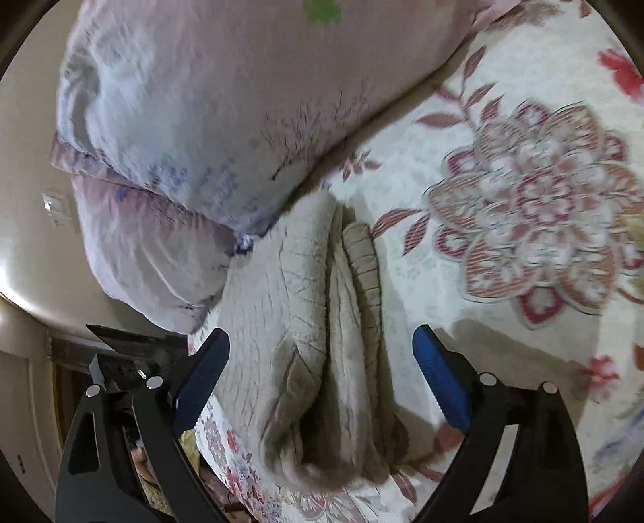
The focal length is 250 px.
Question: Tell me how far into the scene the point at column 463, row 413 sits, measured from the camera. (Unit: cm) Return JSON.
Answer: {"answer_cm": 6.4}

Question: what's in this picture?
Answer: A folded beige cloth lies on a flower-patterned bed next to some pillows, with black and blue gripper fingers in the foreground.

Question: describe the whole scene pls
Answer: The view is tilted and looks over a bed with a white cover printed with pink and red flowers. Two pale pillows are stacked by a folded beige cloth, and black gripper fingers with blue pads reach in from the bottom. A plain wall with a switch plate and part of the room show on the left.

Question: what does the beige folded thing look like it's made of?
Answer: soft, plush ribbed fabric

